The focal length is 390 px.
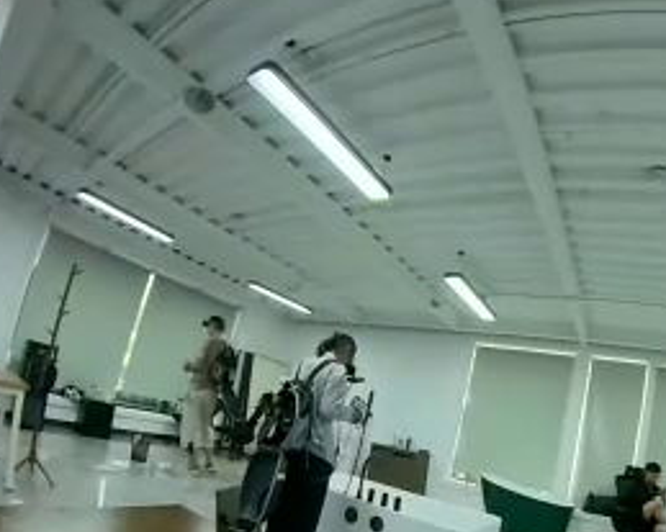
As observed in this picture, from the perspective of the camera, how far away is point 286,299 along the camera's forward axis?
5.229 meters

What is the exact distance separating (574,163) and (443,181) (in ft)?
3.130

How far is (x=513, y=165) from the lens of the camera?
95.87 inches

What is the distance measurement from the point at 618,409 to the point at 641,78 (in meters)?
3.561

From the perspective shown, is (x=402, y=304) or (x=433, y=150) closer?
(x=433, y=150)

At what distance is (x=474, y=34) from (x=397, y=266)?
2.815 meters

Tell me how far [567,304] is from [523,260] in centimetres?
83.7

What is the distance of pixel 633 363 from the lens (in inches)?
135.12

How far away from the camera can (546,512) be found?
3.202 m

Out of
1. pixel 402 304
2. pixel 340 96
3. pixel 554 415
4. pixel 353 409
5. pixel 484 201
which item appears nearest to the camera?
pixel 353 409

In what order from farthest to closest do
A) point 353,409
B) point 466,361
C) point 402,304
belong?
point 402,304
point 466,361
point 353,409

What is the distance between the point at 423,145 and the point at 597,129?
3.625 ft

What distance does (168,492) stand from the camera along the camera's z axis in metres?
3.162

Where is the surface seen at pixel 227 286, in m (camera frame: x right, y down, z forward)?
(-1.473, 0.254, 5.722)

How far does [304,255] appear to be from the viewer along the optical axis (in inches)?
191.65

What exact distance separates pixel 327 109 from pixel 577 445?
13.146ft

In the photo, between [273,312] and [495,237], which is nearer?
[495,237]

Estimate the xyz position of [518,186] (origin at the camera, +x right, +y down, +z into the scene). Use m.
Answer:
(1.235, -0.614, 2.569)

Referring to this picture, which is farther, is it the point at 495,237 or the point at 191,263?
the point at 191,263

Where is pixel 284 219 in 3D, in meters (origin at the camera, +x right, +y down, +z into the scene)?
(-0.497, -0.473, 4.230)

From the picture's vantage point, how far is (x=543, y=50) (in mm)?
1675

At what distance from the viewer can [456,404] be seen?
4.163 meters

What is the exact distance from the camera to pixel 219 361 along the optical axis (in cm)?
433.0
